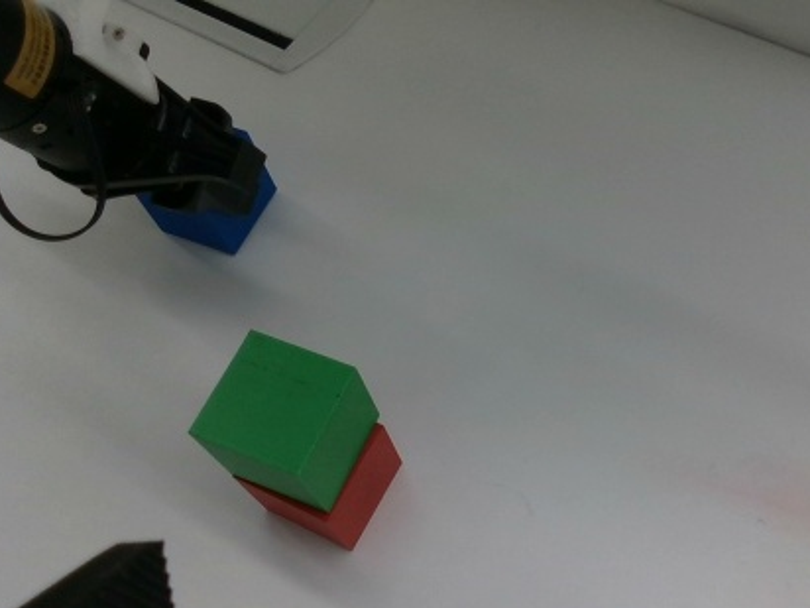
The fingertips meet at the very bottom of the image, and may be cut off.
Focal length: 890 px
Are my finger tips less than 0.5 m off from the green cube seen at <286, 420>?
Yes

